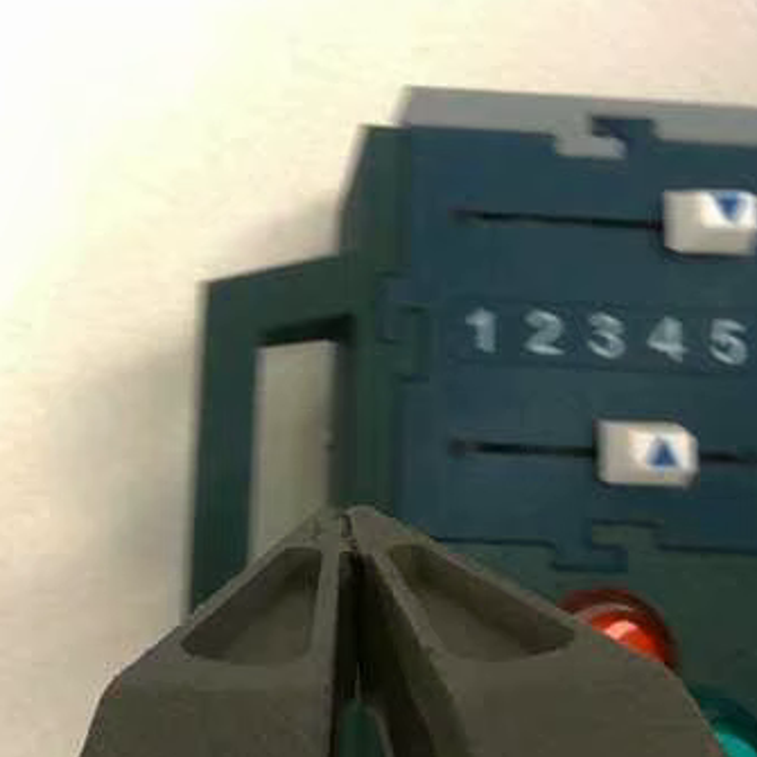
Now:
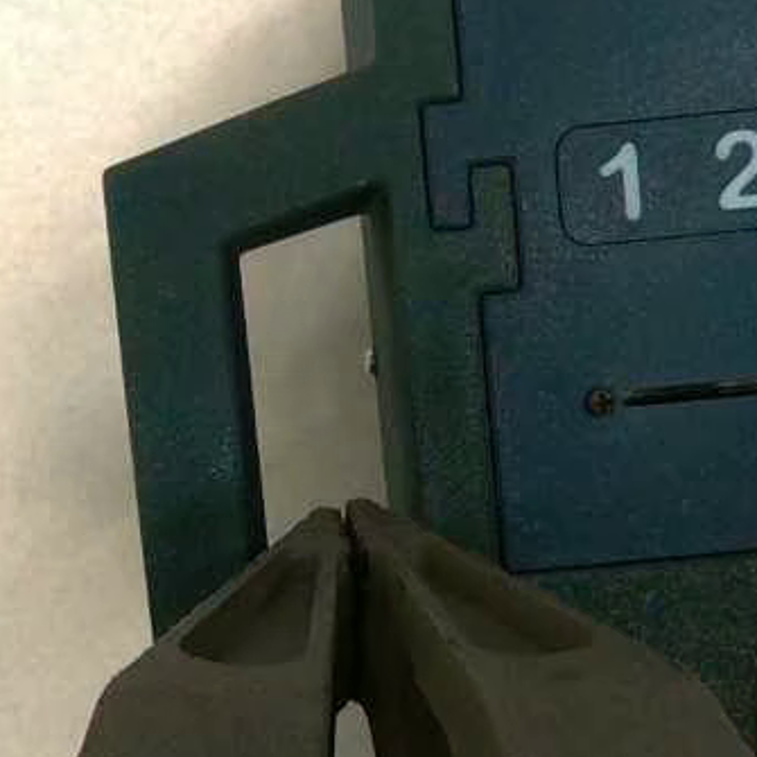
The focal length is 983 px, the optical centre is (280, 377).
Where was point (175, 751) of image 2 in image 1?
on the gripper
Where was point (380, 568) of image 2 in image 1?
on the gripper
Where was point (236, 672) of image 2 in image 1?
on the gripper
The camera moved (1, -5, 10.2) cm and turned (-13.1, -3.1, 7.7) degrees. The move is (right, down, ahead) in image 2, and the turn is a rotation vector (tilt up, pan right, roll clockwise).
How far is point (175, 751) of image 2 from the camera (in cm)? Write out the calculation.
Match in image 1: it moves with the camera, so can't triangulate
Estimated depth ≈ 7.4 cm
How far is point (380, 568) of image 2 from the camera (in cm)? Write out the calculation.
Match in image 1: it moves with the camera, so can't triangulate
Estimated depth ≈ 11.3 cm
